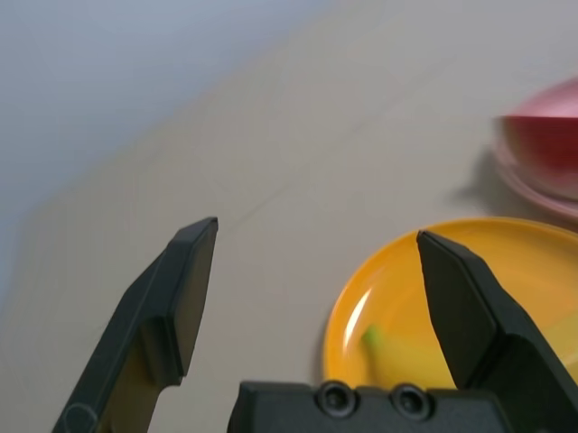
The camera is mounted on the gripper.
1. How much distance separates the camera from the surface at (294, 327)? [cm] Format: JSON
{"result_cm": 29.5}
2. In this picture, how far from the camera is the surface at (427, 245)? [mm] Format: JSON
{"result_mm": 118}
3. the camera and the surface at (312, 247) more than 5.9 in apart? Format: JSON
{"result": true}
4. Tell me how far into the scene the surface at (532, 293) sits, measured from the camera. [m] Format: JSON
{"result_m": 0.230}
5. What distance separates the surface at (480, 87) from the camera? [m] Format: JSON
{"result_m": 0.376}
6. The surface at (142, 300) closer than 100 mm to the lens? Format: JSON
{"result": true}
